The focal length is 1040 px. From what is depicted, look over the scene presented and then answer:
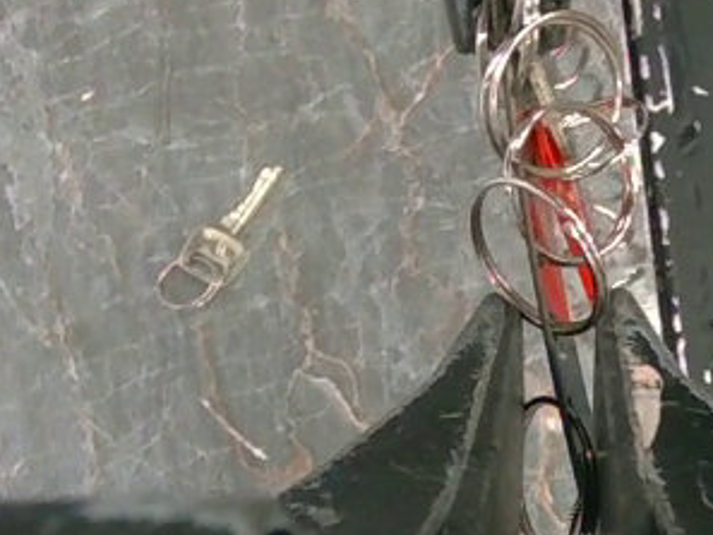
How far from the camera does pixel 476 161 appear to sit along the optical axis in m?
0.41

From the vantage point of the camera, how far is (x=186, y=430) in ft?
1.31

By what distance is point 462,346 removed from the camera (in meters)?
0.12

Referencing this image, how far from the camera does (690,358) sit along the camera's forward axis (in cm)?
36.9

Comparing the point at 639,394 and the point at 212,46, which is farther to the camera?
the point at 212,46

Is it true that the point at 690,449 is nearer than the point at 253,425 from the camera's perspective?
Yes

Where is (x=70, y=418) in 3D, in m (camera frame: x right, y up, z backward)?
(-0.100, -0.054, -0.411)

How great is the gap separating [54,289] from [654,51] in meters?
0.25

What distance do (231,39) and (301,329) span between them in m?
0.13

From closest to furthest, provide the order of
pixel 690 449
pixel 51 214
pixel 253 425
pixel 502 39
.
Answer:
pixel 690 449, pixel 502 39, pixel 253 425, pixel 51 214

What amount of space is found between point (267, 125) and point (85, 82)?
8.1 cm

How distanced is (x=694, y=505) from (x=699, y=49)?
1.195 feet

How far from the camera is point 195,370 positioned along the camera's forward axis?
0.41 m

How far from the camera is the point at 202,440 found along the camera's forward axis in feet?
1.31

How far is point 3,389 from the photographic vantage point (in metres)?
0.42

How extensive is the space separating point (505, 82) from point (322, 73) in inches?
11.21

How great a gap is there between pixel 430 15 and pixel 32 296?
0.19 meters

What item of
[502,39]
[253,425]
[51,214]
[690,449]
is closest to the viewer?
[690,449]

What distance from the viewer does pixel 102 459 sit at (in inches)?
15.91

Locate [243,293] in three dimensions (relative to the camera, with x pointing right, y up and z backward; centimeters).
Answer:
(-4.0, -0.9, -41.2)

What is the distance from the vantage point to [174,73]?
44.9 centimetres

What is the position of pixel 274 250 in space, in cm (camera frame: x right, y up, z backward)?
(-2.9, 0.7, -41.5)

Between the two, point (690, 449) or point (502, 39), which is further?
point (502, 39)
